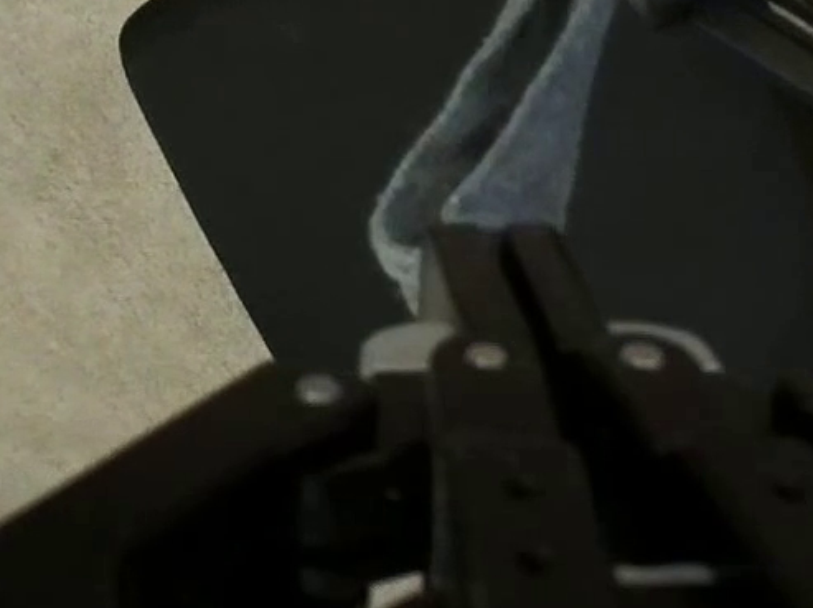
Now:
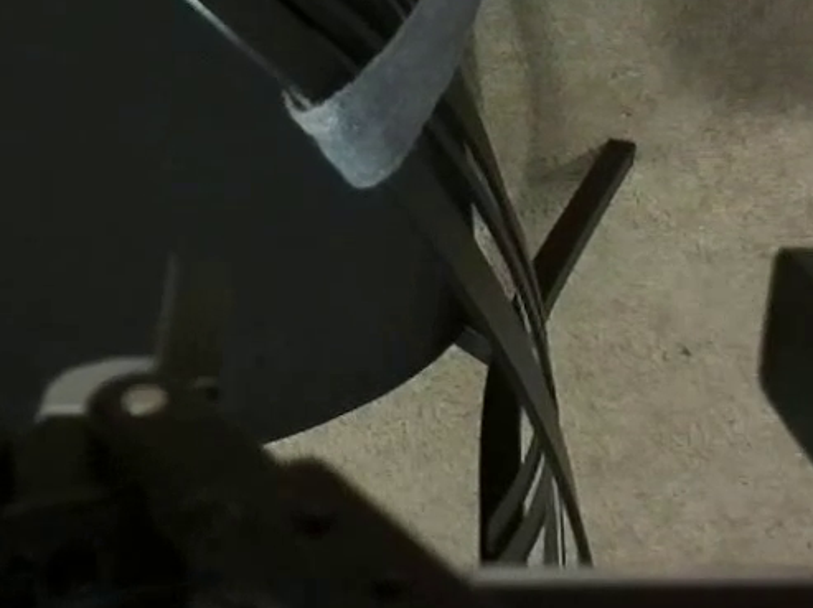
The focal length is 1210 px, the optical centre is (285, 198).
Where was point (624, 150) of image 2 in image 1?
out of view
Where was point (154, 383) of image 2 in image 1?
on the gripper
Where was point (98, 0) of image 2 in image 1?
[423, 51]
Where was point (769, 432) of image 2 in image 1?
out of view
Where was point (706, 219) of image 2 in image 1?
out of view
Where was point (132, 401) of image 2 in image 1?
on the gripper
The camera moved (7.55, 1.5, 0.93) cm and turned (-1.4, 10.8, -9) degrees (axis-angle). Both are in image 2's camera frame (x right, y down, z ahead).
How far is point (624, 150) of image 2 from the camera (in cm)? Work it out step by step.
Same point in image 1: out of view, so can't triangulate
Estimated depth ≈ 116.1 cm
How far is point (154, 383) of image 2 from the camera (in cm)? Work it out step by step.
Same point in image 1: it moves with the camera, so can't triangulate
Estimated depth ≈ 12.4 cm
